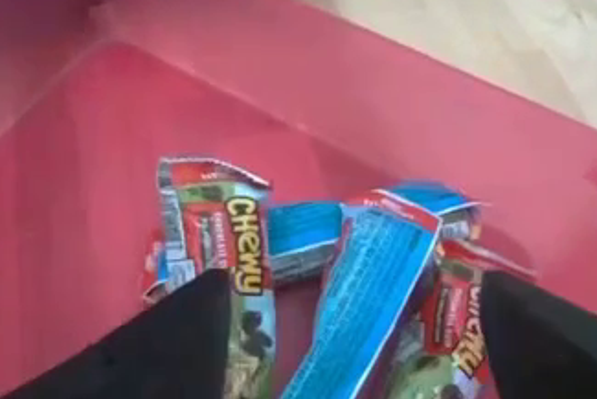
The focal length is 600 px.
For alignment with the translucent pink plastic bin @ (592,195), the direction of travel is right.
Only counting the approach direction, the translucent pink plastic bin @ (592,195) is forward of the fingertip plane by 9.6 centimeters.
